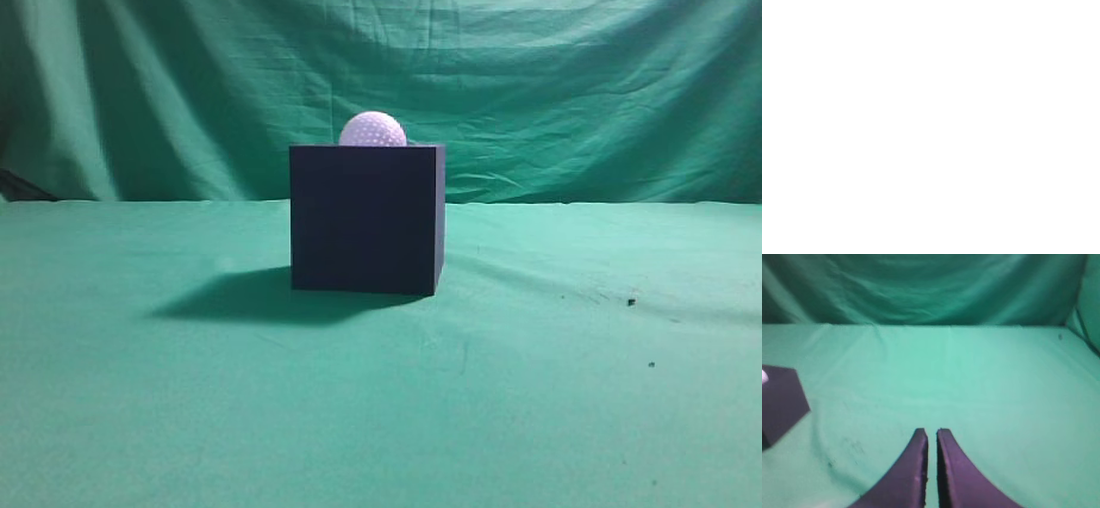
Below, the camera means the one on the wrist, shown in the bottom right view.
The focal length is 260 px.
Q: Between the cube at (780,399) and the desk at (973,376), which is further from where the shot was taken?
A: desk
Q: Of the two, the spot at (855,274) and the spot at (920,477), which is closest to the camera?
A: spot at (920,477)
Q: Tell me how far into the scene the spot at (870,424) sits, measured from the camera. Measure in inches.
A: 14.4
